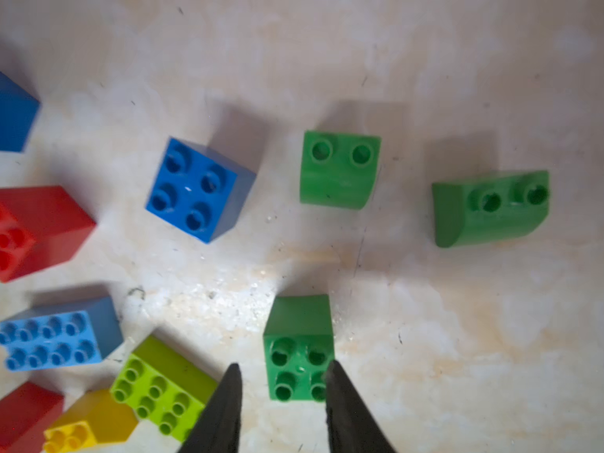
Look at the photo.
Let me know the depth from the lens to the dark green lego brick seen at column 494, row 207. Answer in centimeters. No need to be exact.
11 cm, roughly.
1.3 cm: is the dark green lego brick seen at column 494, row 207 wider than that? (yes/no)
yes
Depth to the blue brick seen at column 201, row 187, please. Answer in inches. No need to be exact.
Around 4 in.
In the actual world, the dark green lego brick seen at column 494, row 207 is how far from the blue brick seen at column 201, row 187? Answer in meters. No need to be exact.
Approximately 0.12 m.
